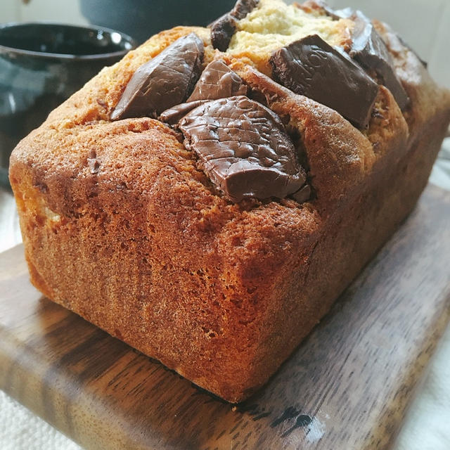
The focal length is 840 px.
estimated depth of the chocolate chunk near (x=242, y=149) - 9.5 inches
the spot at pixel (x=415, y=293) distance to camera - 12.8 inches
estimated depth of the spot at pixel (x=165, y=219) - 9.6 inches
